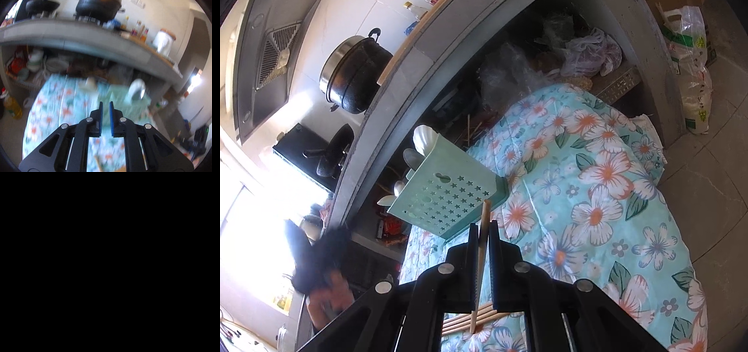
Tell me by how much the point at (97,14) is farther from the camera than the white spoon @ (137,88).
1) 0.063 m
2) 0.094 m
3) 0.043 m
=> 1) 0.063 m
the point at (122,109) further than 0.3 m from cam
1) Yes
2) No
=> 2) No
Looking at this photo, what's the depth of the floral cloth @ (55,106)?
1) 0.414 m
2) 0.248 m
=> 2) 0.248 m
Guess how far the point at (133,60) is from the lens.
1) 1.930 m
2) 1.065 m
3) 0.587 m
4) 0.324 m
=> 4) 0.324 m
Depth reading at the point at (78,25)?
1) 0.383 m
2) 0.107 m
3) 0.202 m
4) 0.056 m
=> 3) 0.202 m
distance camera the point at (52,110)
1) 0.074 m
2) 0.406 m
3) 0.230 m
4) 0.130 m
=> 3) 0.230 m
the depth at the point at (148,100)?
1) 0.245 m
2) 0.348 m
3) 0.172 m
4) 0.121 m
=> 1) 0.245 m
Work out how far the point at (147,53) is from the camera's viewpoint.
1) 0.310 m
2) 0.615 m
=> 1) 0.310 m
